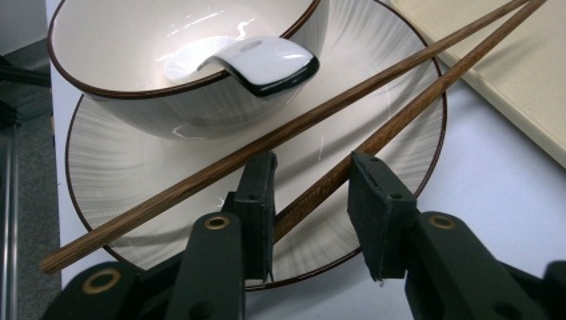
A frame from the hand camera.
Along the camera's viewing axis, the point at [297, 300] is 12.1cm out.
The distance between the camera and the point at [235, 59] comes out to 7.2cm.
The point at [42, 124] is more remote from the camera than the point at [546, 228] by 89.3cm.
Of the point at [430, 48] and the point at [425, 172], the one in front from the camera's view is the point at [425, 172].
Along the camera's viewing axis, the point at [124, 206] is 13.6cm out.
Taking depth into account, the point at [430, 48] and the point at [297, 300] are 13.1cm apart.
Taking depth into account, the point at [546, 228] and the point at [235, 59] are 14.3cm apart.
